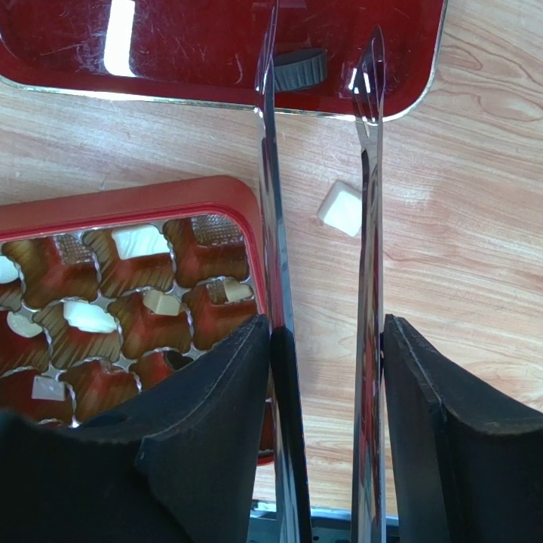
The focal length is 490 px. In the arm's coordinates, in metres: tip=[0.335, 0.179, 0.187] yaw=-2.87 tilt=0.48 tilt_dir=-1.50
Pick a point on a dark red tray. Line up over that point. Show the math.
Dark red tray: at (161, 50)
Where the gripper would land: (297, 189)
Gap right in the image ~ -0.072 m
Gap up in the image ~ 0.080 m
Image right, in the arm's axes = (cos(yaw), sin(yaw)) = (cos(-2.87), sin(-2.87)) = (-0.963, -0.268)
Image up, in the arm's axes = (-sin(yaw), cos(yaw)) = (0.268, -0.963)
Move = gap right * image right + gap up * image up = -0.072 * (-0.963, -0.268) + 0.080 * (0.268, -0.963) = (0.091, -0.058) m
New position = tip + move = (0.335, 0.179) + (0.091, -0.058) = (0.426, 0.121) m
Distance to move = sqrt(0.091**2 + (-0.058)**2) = 0.108 m
Lined up to begin with (within 0.02 m)? 0.108 >= 0.02, so no
